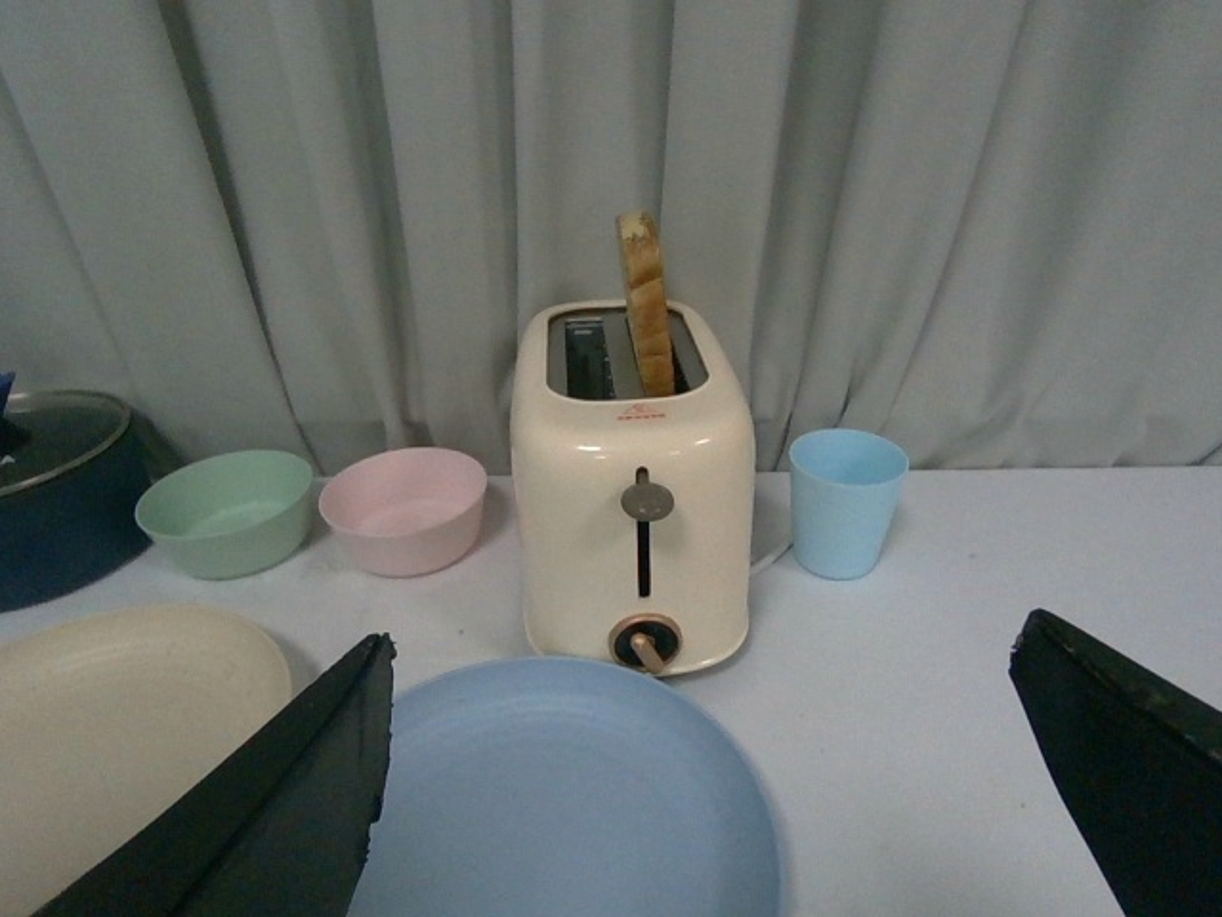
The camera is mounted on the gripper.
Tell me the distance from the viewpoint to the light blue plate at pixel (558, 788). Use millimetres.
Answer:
371 millimetres.
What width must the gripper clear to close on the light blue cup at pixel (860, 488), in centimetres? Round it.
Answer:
7 centimetres.
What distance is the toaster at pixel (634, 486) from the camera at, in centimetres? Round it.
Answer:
35 centimetres.
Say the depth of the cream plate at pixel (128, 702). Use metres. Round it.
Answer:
0.43 metres.
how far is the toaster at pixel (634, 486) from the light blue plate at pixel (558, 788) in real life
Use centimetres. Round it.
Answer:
15 centimetres.
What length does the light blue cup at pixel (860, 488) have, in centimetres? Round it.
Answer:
10 centimetres.
